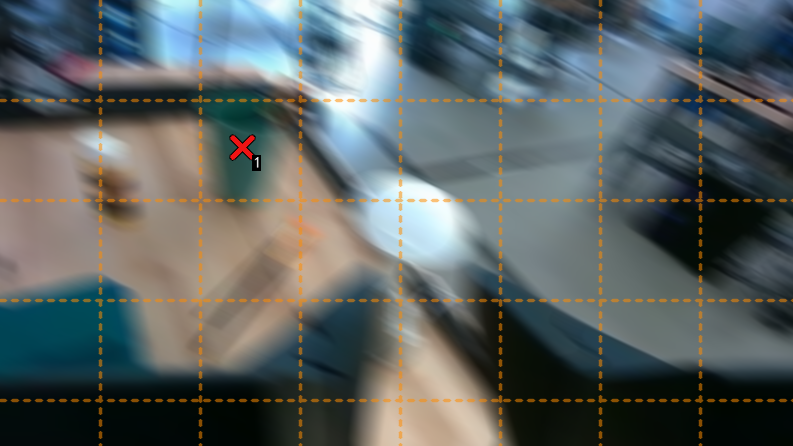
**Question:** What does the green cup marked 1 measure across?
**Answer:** 0.079 m

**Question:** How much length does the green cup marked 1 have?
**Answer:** 0.138 m

